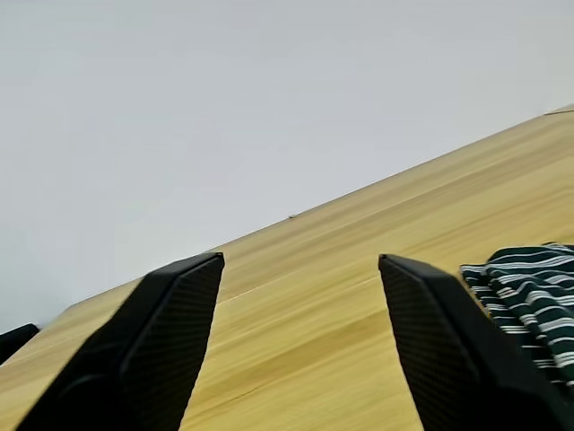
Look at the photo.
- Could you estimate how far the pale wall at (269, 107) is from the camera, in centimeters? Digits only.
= 68.2
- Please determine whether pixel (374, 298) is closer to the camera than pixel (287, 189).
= yes
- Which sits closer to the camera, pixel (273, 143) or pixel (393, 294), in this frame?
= pixel (393, 294)
